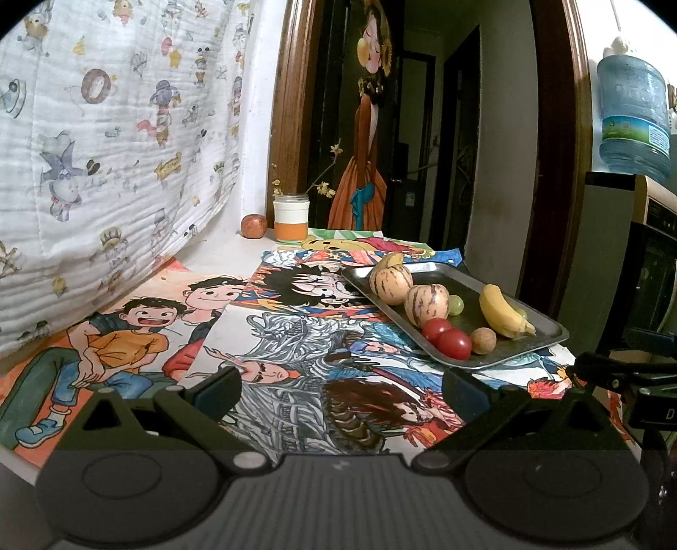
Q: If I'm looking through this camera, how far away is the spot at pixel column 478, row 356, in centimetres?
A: 27.6
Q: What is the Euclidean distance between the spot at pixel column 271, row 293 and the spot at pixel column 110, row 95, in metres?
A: 0.308
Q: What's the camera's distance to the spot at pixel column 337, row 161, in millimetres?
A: 1063
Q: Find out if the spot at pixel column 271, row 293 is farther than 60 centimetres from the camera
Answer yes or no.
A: no
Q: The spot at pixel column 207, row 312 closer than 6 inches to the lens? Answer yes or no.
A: no
